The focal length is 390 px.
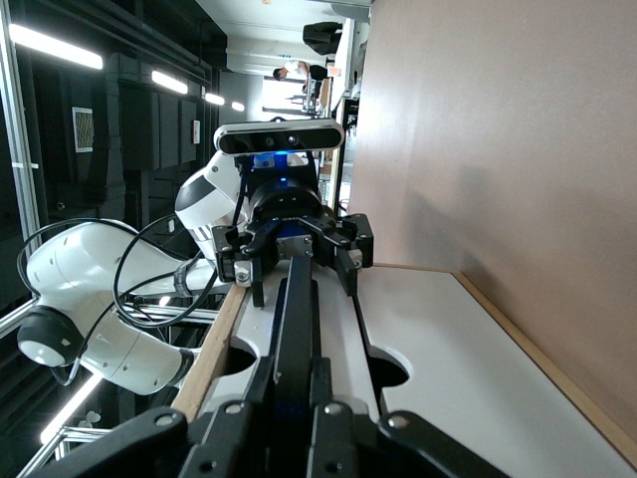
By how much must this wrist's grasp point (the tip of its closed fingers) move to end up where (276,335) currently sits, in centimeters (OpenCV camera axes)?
(-1.4, -0.8, 4.5)

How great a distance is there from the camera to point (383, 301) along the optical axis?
0.28 metres

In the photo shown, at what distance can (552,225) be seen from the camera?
0.797 feet

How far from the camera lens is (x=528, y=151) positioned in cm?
27.6

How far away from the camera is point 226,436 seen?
0.341 feet

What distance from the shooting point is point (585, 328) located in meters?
0.21

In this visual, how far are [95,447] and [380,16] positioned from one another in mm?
1132

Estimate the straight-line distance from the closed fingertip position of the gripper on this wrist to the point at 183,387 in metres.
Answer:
0.05

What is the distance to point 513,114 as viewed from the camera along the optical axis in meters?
0.30

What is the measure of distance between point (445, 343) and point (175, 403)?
0.15m

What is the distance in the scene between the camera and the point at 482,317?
0.896 ft

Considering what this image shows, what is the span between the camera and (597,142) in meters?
0.21

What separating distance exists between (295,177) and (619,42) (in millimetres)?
233

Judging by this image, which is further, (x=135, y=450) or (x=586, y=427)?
(x=586, y=427)

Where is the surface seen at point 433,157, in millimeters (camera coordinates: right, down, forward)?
(142, -105, 487)

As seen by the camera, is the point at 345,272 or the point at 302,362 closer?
the point at 302,362

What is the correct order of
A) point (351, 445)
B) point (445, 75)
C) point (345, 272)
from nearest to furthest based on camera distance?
point (351, 445)
point (345, 272)
point (445, 75)

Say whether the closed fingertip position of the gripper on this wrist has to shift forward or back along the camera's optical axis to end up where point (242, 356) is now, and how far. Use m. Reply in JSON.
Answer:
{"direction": "forward", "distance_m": 0.049}

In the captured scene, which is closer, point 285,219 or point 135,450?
point 135,450

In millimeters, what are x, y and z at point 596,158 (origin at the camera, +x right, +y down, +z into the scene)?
(151, -45, 209)

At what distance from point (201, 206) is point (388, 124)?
0.48 m

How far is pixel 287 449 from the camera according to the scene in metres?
0.12

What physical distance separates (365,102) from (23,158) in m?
1.17

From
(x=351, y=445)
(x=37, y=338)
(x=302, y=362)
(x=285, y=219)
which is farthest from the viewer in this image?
(x=37, y=338)

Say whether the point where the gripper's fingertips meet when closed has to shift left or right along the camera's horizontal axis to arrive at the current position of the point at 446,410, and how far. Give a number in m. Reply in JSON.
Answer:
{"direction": "right", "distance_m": 0.066}

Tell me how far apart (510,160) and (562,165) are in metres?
0.07

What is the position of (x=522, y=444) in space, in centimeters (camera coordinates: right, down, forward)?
(8.1, 8.3, 15.4)
